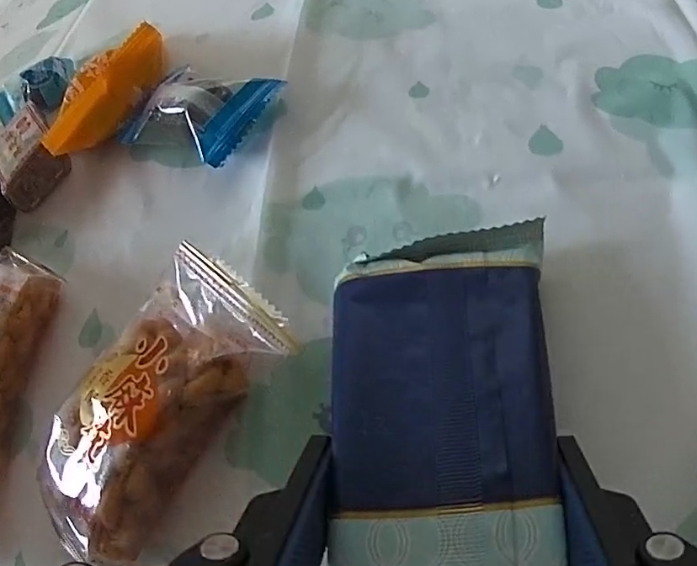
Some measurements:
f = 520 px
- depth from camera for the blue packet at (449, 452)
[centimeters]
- The camera is 10.0 centimeters from the blue packet at (449, 452).
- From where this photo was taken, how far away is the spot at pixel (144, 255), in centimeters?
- 17.6 centimeters from the camera.
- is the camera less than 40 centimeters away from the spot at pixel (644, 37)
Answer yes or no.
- Yes.
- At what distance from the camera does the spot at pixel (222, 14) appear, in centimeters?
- 23.4 centimeters or so.
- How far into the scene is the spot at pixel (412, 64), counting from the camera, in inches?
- Looks like 7.3 inches.
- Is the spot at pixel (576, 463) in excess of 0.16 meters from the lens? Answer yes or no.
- No.
